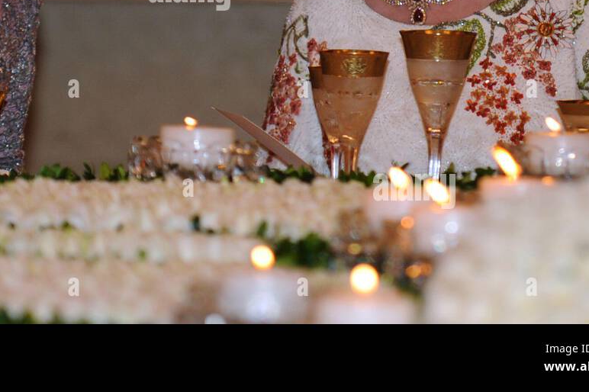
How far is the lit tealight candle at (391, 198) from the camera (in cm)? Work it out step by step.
Edges: (411, 176), (369, 225)
Real size ≈ 6.0 cm
Apparent size = √((411 − 369)² + (225 − 176)²) = 65 px
Focal length ≈ 2870 px
Depth = focal length × real size ÷ apparent size = 2870 × 6.0 ÷ 65 = 264.9 cm
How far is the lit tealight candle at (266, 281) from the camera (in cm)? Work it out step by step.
Edges: (219, 286), (308, 286)
Real size ≈ 7.7 cm
Apparent size = 308 − 219 = 89 px
Depth = focal length × real size ÷ apparent size = 2870 × 7.7 ÷ 89 = 248.3 cm
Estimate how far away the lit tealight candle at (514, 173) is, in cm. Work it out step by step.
Edges: (479, 184), (553, 184)
Real size ≈ 6.9 cm
Apparent size = 553 − 479 = 74 px
Depth = focal length × real size ÷ apparent size = 2870 × 6.9 ÷ 74 = 267.6 cm
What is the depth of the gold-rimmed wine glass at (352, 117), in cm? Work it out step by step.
Edges: (367, 50), (342, 173)
Real size ≈ 13.7 cm
Apparent size = √((367 − 342)² + (173 − 50)²) = 126 px
Depth = focal length × real size ÷ apparent size = 2870 × 13.7 ÷ 126 = 312.1 cm
